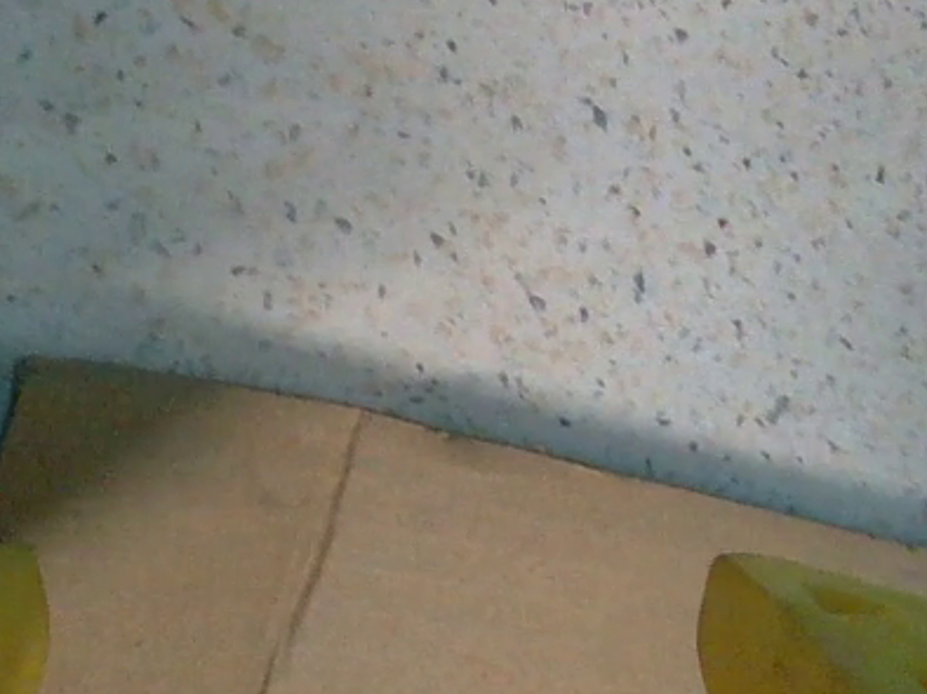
Input: Find the depth of the cardboard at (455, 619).
Output: 149 millimetres
Input: Side of the cardboard with respect to the end effector: left or right?
Output: right
